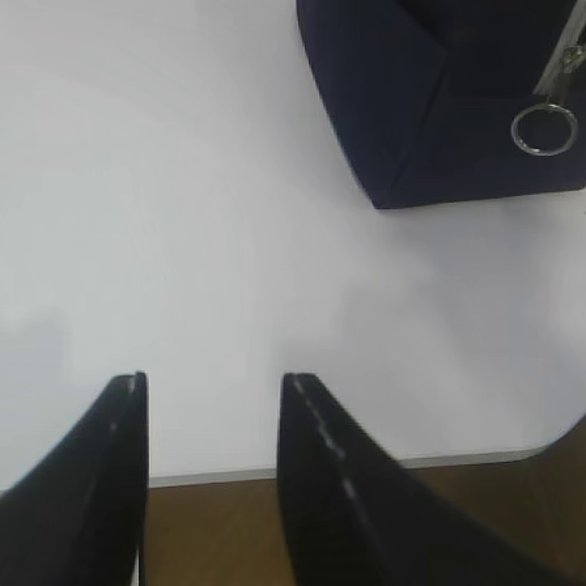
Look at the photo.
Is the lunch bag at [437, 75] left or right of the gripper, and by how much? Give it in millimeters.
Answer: The left/right displacement of the lunch bag at [437, 75] relative to the tool tip is 114 mm right.
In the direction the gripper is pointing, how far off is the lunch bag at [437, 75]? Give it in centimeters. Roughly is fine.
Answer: The remaining forward travel before the fingers are even with the lunch bag at [437, 75] is 24 cm.
